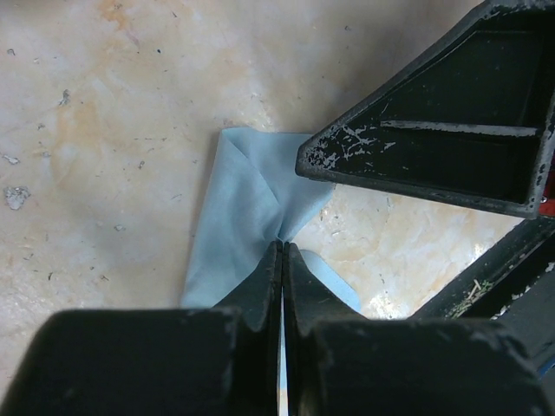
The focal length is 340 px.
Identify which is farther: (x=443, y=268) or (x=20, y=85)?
(x=443, y=268)

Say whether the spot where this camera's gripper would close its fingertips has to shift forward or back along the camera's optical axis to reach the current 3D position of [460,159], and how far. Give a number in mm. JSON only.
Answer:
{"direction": "back", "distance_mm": 35}

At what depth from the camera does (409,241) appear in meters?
0.192

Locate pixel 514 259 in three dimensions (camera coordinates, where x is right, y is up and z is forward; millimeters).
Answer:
(168, -37, 242)

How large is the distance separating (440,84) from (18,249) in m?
0.171

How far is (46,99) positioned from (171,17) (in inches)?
2.36

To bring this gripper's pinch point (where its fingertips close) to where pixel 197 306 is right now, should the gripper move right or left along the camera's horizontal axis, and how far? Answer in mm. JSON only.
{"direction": "left", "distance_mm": 41}

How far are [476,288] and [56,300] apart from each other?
0.814ft

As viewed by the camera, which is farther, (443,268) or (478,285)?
(478,285)

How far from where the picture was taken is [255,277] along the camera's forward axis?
104mm

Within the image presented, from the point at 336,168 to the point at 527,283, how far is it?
7.36 inches

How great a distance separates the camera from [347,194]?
0.177 meters

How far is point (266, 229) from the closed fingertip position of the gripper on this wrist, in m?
0.018

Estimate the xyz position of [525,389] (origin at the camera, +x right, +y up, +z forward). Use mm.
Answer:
(21, -16, 29)

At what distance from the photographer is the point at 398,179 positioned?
0.121 metres

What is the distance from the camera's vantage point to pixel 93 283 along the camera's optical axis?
14.4cm

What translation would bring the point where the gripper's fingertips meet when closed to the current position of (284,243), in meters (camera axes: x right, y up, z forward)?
(0.000, 0.004, 0.001)

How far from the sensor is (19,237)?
0.438 ft

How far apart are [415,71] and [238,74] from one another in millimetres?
76

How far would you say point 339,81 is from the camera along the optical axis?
16.8 centimetres

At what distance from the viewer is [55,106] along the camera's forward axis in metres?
0.132

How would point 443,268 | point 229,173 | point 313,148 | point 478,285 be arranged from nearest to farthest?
point 313,148, point 229,173, point 443,268, point 478,285

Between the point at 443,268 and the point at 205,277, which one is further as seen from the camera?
the point at 443,268

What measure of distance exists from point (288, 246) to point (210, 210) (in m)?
0.040

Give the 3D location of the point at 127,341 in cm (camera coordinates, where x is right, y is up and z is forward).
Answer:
(-1.5, -1.3, 3.2)

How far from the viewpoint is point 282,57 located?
15.8 cm

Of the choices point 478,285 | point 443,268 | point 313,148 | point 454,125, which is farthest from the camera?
point 478,285
